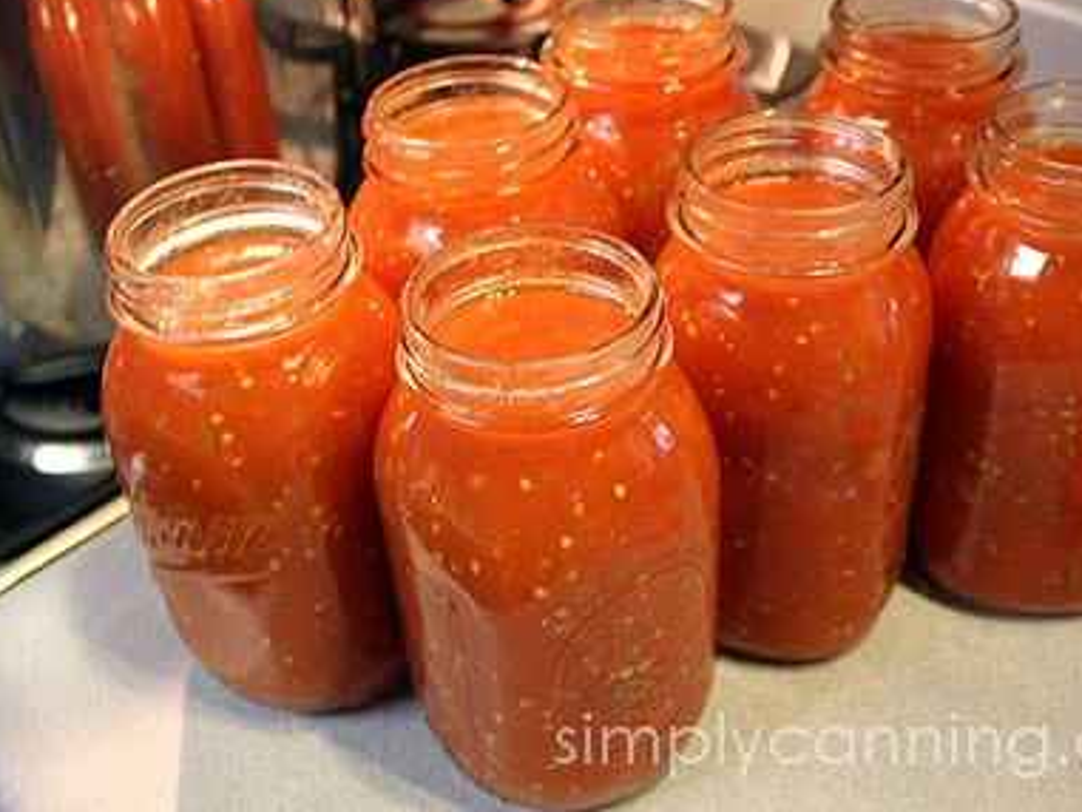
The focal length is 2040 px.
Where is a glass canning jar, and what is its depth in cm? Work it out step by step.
Location: (549, 515)
Edges: (521, 225), (577, 804)
Span in the image = sqrt((577 - 521)**2 + (804 - 225)**2) = 582 px
Physical span ~ 16.1 cm
Depth = focal length * physical span / span in the image = 2040 * 16.1 / 582 = 56.4 cm
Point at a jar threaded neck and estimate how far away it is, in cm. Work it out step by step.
Location: (523, 350)
Edges: (401, 339), (665, 313)
Span in the image = sqrt((665 - 401)**2 + (339 - 313)**2) = 265 px
Physical span ~ 7.3 cm
Depth = focal length * physical span / span in the image = 2040 * 7.3 / 265 = 56.2 cm
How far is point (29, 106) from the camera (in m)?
0.664
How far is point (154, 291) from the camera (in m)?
0.568
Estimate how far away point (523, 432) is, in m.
0.544
